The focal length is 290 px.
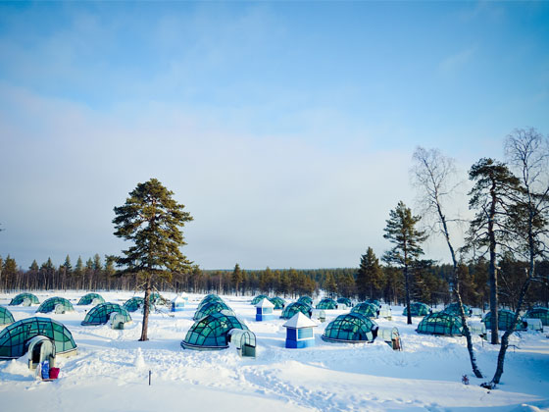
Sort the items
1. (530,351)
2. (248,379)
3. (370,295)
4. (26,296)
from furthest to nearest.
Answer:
(370,295)
(26,296)
(530,351)
(248,379)

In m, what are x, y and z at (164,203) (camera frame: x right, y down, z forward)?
(-8.69, -0.17, 22.66)

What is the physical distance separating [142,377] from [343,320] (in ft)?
53.2

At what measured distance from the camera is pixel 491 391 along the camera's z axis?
13.6m

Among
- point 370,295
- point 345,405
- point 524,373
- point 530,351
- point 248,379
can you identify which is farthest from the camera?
point 370,295

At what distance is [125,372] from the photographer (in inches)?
576

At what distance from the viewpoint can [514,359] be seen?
65.6 ft

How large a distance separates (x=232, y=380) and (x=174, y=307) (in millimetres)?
33578

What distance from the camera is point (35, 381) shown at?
42.9 ft

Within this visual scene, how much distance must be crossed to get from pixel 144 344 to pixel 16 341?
24.7ft

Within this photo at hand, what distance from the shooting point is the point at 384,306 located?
4691cm

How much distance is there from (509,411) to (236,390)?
34.1 feet

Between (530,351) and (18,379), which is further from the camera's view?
(530,351)

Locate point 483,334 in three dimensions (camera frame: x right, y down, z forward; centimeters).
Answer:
(2013, 1238, 2933)

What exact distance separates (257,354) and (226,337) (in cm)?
243

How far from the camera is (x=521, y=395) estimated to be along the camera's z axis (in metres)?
13.3

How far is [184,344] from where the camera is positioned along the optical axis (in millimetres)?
20409

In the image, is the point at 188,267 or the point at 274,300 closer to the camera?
the point at 188,267

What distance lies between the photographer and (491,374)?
1661cm

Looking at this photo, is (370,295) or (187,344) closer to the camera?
(187,344)

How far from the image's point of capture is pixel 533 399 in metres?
12.8

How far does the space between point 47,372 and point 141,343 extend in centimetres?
808

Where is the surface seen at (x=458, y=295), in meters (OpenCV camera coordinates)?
(8.98, 4.42, 14.86)
